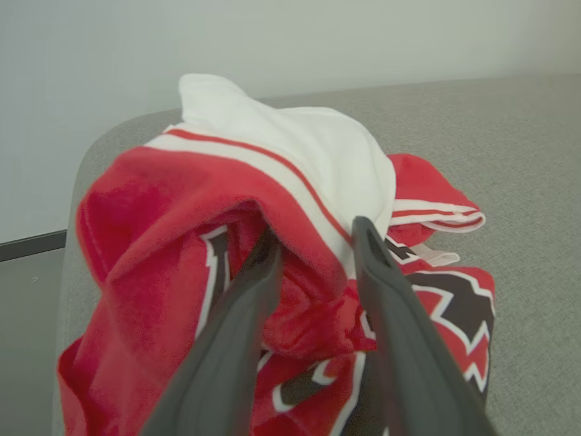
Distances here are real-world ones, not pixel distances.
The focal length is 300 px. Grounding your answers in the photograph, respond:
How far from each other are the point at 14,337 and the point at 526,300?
67.2cm

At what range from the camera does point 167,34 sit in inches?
15.28

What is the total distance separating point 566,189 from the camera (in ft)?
0.84

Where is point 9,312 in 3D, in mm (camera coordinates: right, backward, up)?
(-471, -501, -158)

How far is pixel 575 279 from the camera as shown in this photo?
197mm

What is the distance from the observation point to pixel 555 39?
528 mm

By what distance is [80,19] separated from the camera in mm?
350

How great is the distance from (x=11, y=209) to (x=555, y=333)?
766 mm

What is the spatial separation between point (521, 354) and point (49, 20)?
1.795 feet

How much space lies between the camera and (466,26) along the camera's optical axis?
476 mm

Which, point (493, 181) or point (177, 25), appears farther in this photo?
point (177, 25)

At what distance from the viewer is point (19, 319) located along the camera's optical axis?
493 millimetres

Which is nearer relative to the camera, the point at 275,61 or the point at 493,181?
the point at 493,181

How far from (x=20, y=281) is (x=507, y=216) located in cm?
73.8

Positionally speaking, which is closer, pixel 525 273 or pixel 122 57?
pixel 525 273

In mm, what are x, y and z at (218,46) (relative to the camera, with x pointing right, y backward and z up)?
(-99, -415, 239)

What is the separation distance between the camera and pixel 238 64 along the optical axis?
0.44 meters
